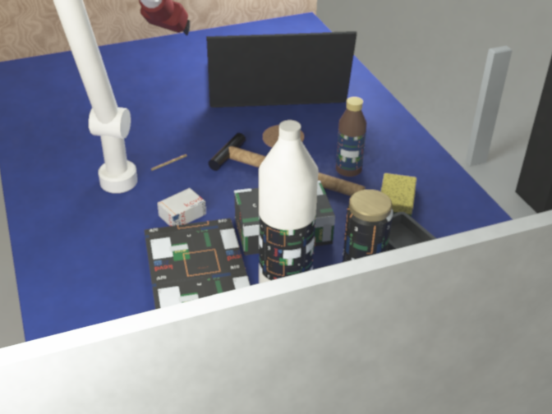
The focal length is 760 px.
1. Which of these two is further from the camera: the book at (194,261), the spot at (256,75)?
the spot at (256,75)
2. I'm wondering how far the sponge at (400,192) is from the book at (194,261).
roughly 0.41 metres
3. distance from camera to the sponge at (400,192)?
roughly 1.42 metres
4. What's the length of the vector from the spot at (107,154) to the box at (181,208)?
roughly 0.18 metres
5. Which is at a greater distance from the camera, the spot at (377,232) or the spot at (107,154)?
the spot at (107,154)
